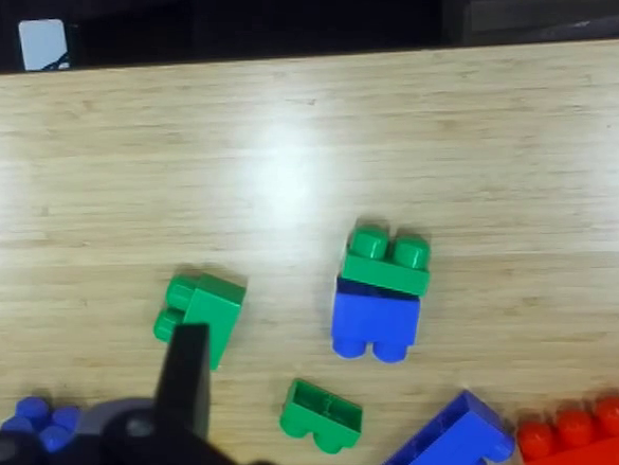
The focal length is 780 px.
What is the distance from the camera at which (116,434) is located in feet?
0.364

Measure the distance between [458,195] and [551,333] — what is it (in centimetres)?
13.8

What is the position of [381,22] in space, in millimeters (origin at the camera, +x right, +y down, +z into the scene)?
(132, -388, 1462)

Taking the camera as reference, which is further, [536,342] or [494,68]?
[536,342]

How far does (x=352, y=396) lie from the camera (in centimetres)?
64.9

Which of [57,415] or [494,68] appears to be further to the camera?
[57,415]

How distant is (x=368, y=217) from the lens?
1.941ft

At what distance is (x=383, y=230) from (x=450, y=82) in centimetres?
11.9

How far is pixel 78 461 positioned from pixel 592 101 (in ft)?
1.680

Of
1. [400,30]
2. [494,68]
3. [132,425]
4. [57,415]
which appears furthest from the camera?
[400,30]

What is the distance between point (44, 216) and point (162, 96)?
0.139m

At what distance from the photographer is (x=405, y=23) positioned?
146.2 centimetres

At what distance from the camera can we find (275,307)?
62.4 cm

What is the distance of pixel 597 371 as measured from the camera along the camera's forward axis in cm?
62.7

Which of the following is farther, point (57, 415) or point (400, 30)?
point (400, 30)

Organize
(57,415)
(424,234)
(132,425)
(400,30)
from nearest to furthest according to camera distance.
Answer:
(132,425) → (424,234) → (57,415) → (400,30)

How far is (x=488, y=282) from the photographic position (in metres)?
0.604

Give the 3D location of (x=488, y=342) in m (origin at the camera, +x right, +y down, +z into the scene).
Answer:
(0.143, 0.088, 0.623)

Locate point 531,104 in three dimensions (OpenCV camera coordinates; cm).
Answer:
(15.6, -9.0, 55.5)

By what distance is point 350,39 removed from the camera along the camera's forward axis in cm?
147.5

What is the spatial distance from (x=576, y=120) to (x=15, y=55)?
1.258 meters

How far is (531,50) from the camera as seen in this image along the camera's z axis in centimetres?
54.3

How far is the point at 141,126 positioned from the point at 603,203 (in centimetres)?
34.6
